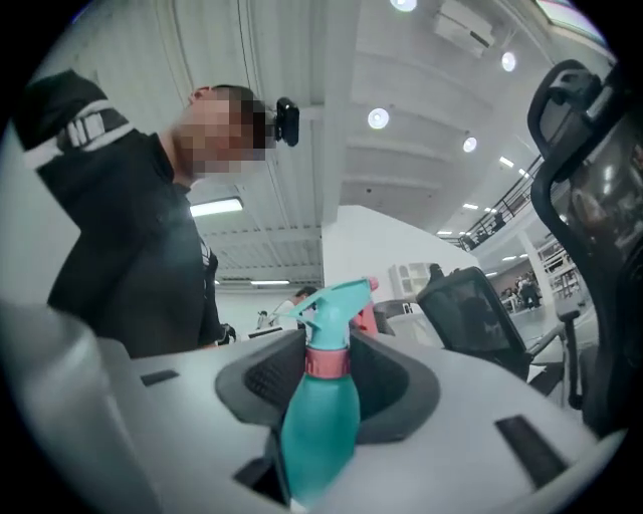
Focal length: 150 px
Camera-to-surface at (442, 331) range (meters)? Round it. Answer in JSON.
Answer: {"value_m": 0.6}
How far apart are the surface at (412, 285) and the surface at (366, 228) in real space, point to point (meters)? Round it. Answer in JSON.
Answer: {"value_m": 1.5}
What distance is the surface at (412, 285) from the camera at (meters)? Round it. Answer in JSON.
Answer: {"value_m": 2.5}
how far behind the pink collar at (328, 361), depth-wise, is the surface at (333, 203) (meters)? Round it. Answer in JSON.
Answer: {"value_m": 1.9}
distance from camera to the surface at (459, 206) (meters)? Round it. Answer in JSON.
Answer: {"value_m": 4.4}
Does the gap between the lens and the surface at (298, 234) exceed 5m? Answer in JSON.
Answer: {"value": false}
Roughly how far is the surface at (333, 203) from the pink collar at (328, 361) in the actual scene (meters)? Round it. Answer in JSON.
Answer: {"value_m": 2.0}
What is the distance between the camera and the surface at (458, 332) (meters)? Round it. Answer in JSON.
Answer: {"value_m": 0.5}
